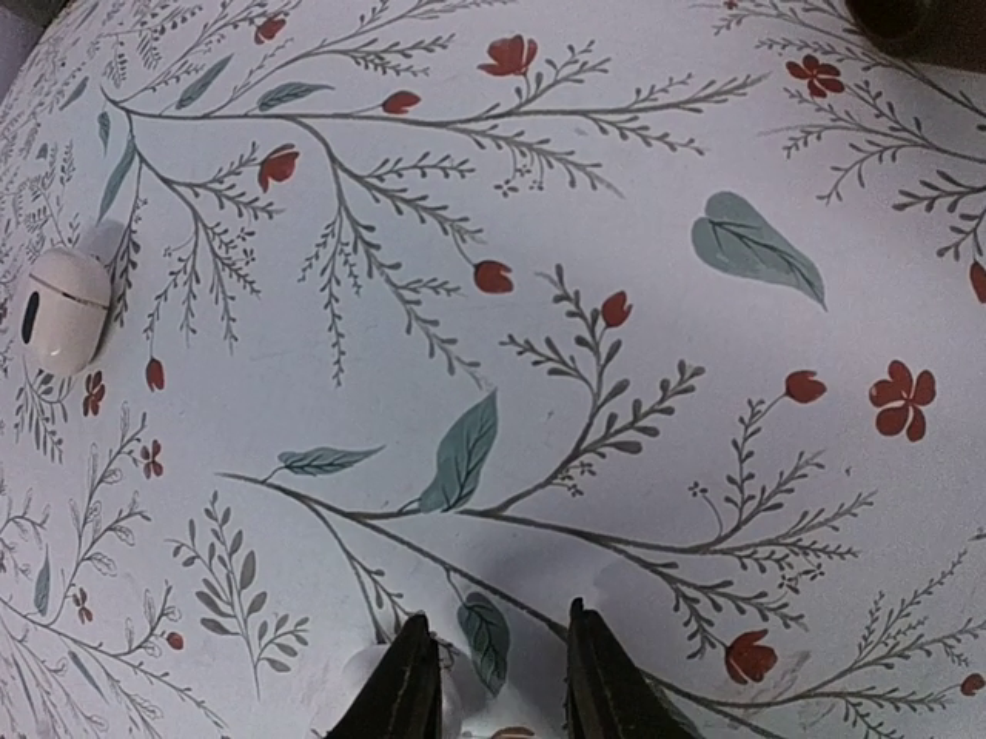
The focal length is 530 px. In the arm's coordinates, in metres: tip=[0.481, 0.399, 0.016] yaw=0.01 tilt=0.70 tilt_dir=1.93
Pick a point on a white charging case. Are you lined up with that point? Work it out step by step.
White charging case: pixel (63, 296)
Going straight down, the gripper lands at: (510, 626)
Gap right in the image ~ -0.146 m
Gap up in the image ~ 0.085 m
Image right, in the arm's axes = (cos(yaw), sin(yaw)) = (cos(0.01), sin(0.01)) = (1.000, 0.010)
Image up, in the arm's axes = (-sin(yaw), cos(yaw)) = (-0.010, 1.000)
Move = gap right * image right + gap up * image up = -0.146 * (1.000, 0.010) + 0.085 * (-0.010, 1.000) = (-0.147, 0.084) m
New position = tip + move = (0.481, 0.399) + (-0.147, 0.084) = (0.334, 0.483) m
Length of the move = sqrt((-0.147)**2 + 0.084**2) = 0.169 m
Lined up (within 0.02 m)? 0.169 >= 0.02, so no
